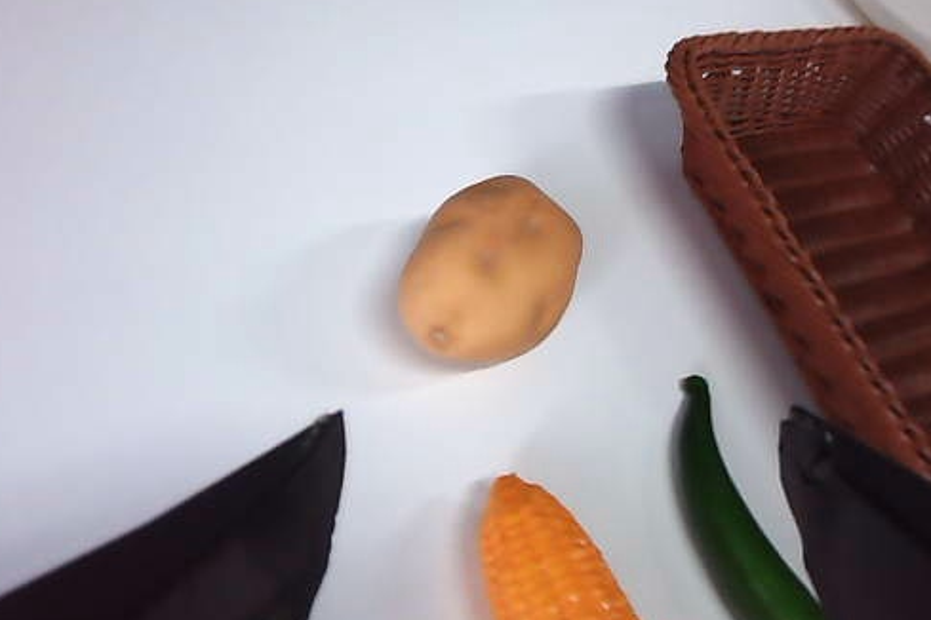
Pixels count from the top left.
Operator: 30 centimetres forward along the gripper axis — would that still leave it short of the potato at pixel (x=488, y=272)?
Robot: no
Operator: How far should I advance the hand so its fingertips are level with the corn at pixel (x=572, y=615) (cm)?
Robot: Estimated 9.9 centimetres.
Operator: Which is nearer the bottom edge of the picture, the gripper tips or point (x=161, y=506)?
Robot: Point (x=161, y=506) is closer to the bottom edge than the gripper tips.
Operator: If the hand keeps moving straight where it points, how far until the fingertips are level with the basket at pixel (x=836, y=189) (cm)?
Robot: Close to 36.3 centimetres.
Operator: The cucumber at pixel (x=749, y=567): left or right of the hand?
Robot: From what I can see, right.
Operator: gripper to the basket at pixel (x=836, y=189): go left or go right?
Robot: The answer is right.
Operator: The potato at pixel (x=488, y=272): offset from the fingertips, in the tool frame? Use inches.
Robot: The TCP reaches the potato at pixel (x=488, y=272) after a tool-frame translation of 1.1 inches to the left, 1.7 inches down and 7.2 inches forward.
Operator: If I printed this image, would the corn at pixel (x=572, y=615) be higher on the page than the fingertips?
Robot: No.
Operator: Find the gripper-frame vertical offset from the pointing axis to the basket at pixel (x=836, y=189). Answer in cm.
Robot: The TCP, moving up or down in gripper coordinates to center on the basket at pixel (x=836, y=189), needs to go 6.0 centimetres down.
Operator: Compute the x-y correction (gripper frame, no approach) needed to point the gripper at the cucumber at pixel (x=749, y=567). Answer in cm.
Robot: To line the gripper up with the cucumber at pixel (x=749, y=567) in its own frame, it should move 7.0 centimetres to the right and 15.2 centimetres down.
